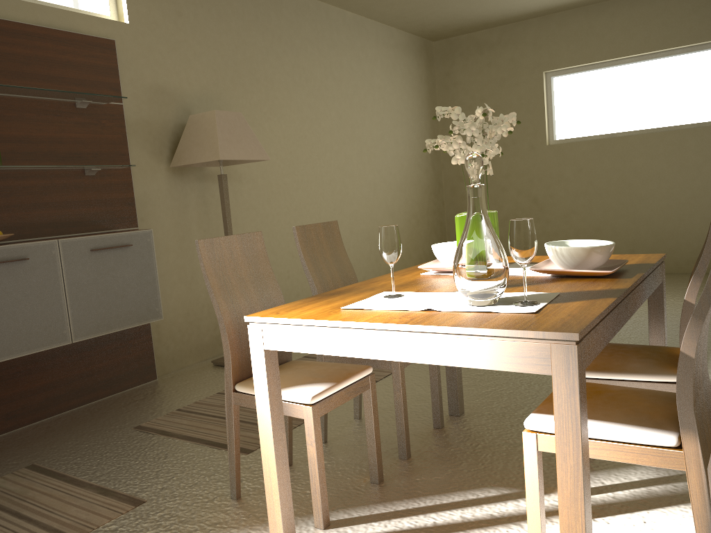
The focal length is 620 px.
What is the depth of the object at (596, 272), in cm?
216.8
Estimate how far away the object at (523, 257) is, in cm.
167.6
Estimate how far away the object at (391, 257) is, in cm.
199.2
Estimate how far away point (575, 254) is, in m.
2.108
